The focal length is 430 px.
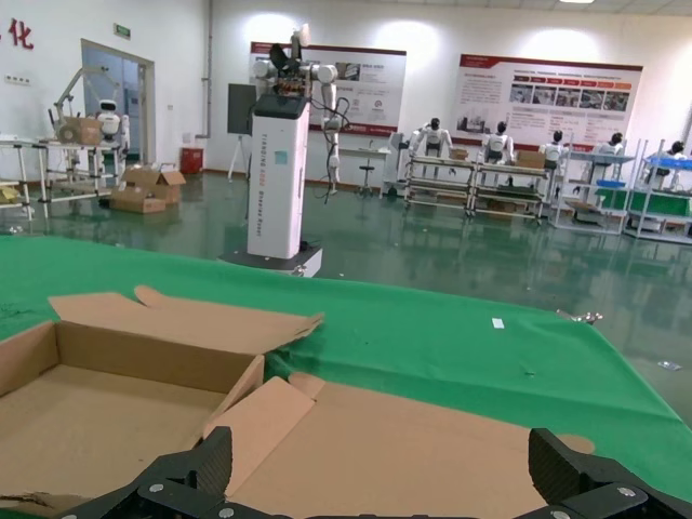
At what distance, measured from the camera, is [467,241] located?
4579mm

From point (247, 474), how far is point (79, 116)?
5.996 metres

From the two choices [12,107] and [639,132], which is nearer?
[12,107]

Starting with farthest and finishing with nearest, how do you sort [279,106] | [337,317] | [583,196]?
[583,196] > [279,106] > [337,317]

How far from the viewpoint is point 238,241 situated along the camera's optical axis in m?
3.959

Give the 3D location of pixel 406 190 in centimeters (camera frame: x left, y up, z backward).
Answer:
(-83.4, 103.1, -613.9)

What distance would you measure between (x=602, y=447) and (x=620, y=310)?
10.293 feet

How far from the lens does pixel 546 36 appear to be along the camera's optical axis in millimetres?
5775

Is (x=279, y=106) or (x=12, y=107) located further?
(x=12, y=107)

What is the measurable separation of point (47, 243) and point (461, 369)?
87.1 centimetres

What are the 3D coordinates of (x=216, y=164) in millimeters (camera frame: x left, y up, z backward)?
(2207, 1632, -7098)

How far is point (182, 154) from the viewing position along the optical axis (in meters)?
6.758

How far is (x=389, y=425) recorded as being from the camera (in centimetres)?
42.2

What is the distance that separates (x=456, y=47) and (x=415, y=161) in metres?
1.772

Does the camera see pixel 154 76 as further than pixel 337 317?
Yes

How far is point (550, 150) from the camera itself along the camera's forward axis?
559.6cm

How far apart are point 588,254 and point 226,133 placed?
5.556m

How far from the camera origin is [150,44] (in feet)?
19.476

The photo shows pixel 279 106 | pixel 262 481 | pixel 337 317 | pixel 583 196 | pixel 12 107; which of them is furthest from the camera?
pixel 583 196

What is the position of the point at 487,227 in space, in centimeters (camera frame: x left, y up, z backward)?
(-173.0, 43.0, -528.0)

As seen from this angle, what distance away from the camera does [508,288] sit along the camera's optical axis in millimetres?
3331

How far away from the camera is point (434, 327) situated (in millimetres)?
664

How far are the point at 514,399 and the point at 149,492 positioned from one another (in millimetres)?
469
